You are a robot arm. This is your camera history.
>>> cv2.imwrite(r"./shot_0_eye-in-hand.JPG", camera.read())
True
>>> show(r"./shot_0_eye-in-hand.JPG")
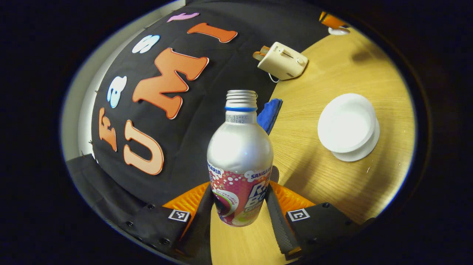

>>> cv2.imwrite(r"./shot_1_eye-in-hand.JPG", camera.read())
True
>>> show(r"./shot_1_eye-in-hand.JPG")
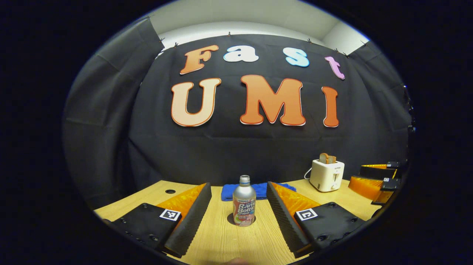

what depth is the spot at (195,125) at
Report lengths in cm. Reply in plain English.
58.5 cm.
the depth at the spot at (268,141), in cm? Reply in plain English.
58.7 cm from the camera.
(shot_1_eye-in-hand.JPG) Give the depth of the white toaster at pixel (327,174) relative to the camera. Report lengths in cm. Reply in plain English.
39.7 cm from the camera.
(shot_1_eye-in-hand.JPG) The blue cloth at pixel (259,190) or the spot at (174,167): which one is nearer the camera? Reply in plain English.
Pretty sure it's the blue cloth at pixel (259,190).
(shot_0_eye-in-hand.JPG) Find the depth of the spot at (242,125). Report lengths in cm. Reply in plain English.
9.2 cm from the camera.
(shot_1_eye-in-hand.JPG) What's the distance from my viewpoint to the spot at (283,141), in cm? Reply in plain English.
That's 58.9 cm.
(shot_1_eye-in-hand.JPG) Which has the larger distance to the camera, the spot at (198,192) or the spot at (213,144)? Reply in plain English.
That would be the spot at (213,144).
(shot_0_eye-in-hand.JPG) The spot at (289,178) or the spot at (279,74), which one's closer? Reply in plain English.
The spot at (289,178), it seems.
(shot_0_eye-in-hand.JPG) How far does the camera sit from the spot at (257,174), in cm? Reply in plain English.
The spot at (257,174) sits about 8.7 cm away.
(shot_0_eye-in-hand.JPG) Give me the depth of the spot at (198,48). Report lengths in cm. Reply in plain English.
Roughly 42.4 cm.
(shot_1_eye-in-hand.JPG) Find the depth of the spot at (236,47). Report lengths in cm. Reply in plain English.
The depth is 63.9 cm.
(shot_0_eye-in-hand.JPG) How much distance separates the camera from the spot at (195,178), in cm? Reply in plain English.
I'd say 56.3 cm.
